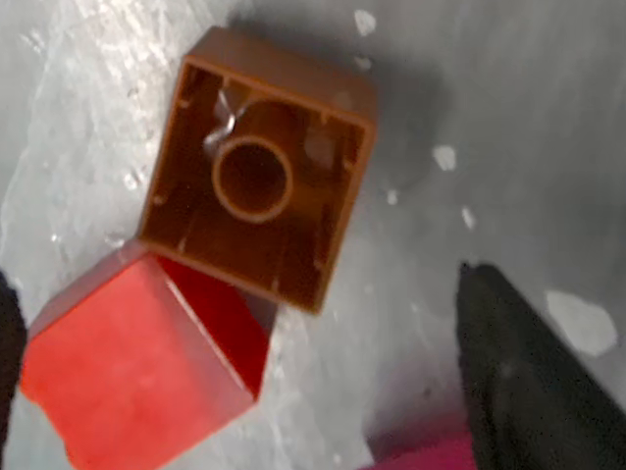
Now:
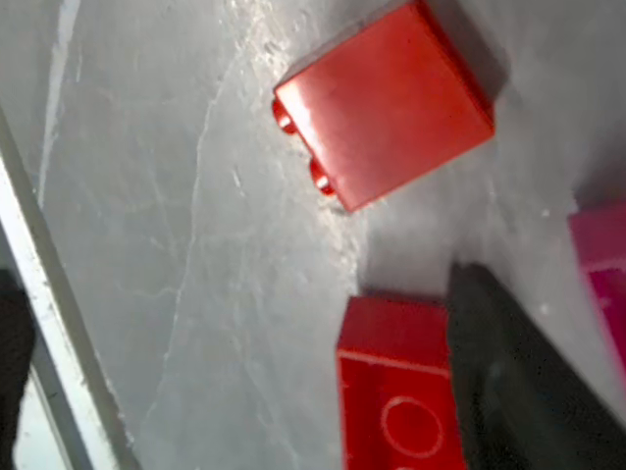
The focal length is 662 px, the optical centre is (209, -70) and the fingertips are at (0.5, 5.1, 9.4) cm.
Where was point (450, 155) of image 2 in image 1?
[213, 427]
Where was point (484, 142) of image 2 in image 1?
[249, 409]
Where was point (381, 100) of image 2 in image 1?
[131, 366]
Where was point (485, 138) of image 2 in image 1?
[249, 405]
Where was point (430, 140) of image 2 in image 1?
[188, 412]
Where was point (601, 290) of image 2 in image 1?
out of view
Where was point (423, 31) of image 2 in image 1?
[171, 282]
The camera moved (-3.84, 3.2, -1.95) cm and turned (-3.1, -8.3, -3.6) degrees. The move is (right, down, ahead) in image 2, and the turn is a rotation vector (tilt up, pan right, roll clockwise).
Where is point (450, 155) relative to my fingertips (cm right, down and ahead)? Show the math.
Same point in image 1: (213, 427)
Lens distortion: small
With the camera's turn undone = (213, 427) rotated by (3.1, 8.3, 3.6) degrees = (278, 379)
Disparity in y = 379 - 155 = 224 px
Pixels from centre = 379 - (-70) = 449 px
Depth = (focal length × move down - pixels from centre × move ahead) / disparity = (662 × 3.2 - 449 × (-1.95)) / 224 = (2118.4 - (-875.55)) / 224 = 2993.95 / 224 = 13.4 cm
Right of the camera ≈ 4.9 cm
Down from the camera ≈ 4.3 cm
Offset = (right, down, depth) - fingertips = (4.9, 4.3, 13.4) - (0.5, 5.1, 9.4) = (4.4, -0.8, 4.0) cm
Between the fingers? no
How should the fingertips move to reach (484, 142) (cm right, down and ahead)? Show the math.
Same point in image 1: (249, 409)
Lens distortion: small
With the camera's turn undone = (249, 409) rotated by (3.1, 8.3, 3.6) degrees = (315, 368)
Disparity in y = 368 - 142 = 226 px
Pixels from centre = 368 - (-70) = 438 px
Depth = (focal length × move down - pixels from centre × move ahead) / disparity = (662 × 3.2 - 438 × (-1.95)) / 226 = (2118.4 - (-854.1)) / 226 = 2972.5 / 226 = 13.2 cm
Right of the camera ≈ 5.4 cm
Down from the camera ≈ 3.9 cm
Offset = (right, down, depth) - fingertips = (5.4, 3.9, 13.2) - (0.5, 5.1, 9.4) = (4.9, -1.2, 3.8) cm
Between the fingers? no
